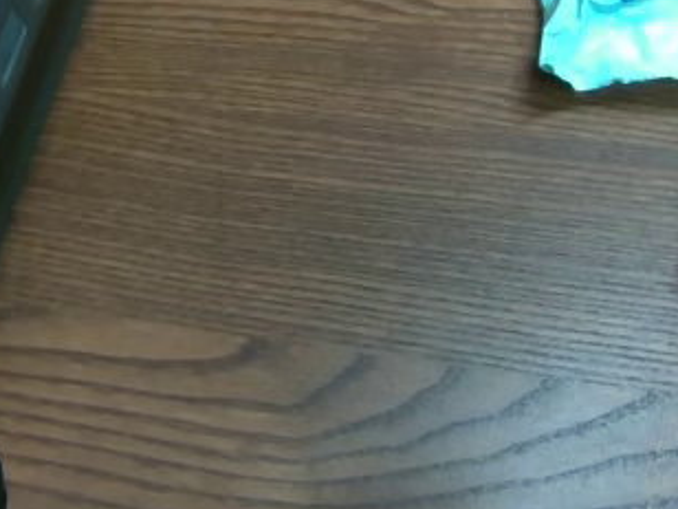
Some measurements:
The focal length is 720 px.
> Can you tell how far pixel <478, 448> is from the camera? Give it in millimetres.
Estimated at 230 mm.
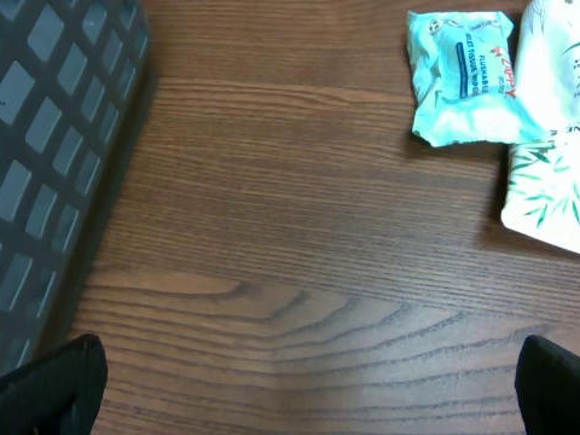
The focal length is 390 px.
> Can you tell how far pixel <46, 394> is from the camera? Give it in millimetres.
Estimated at 76 mm.
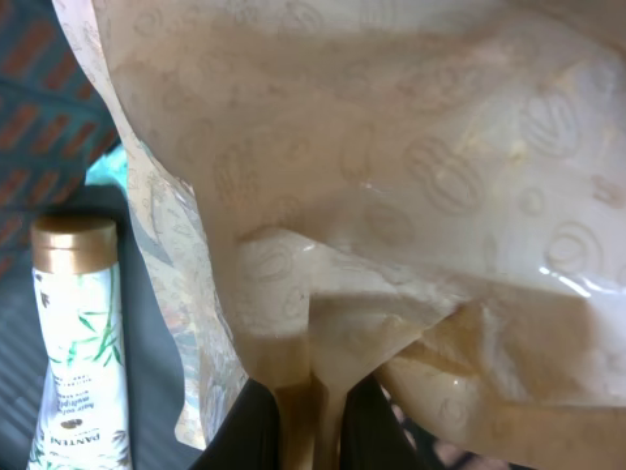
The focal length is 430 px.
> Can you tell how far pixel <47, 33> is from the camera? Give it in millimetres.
Estimated at 160 mm.
